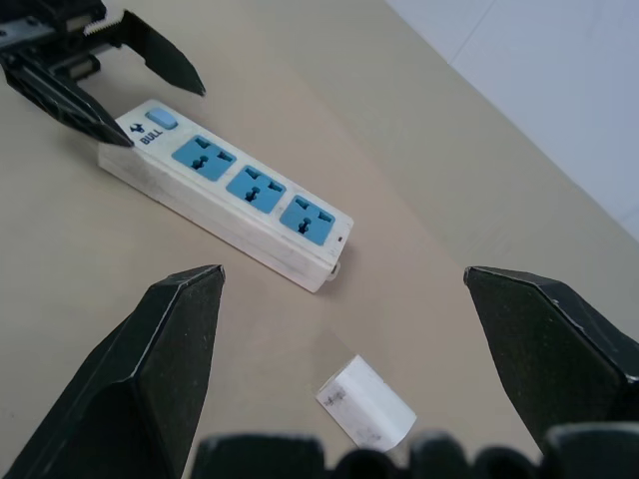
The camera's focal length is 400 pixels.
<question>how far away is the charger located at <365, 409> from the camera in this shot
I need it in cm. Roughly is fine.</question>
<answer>I'd estimate 21 cm.</answer>
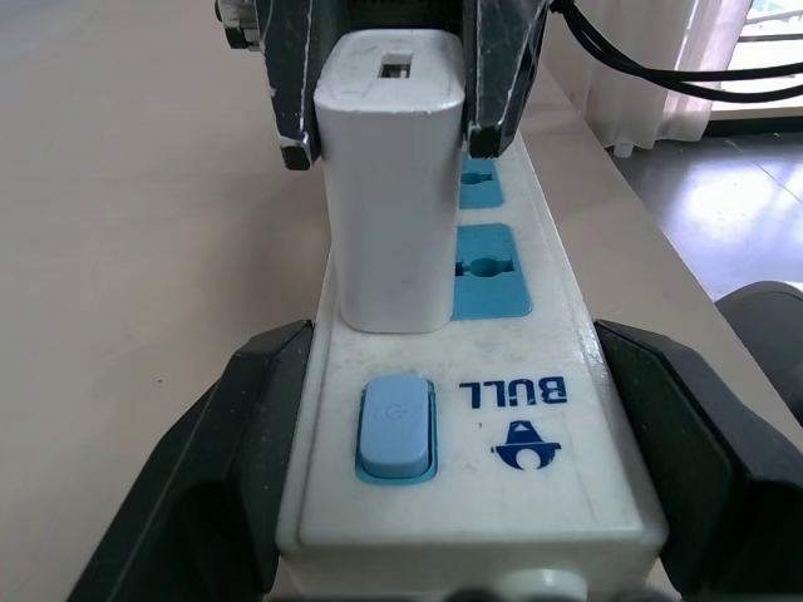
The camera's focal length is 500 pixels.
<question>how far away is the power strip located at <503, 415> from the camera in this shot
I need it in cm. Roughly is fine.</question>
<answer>I'd estimate 8 cm.</answer>
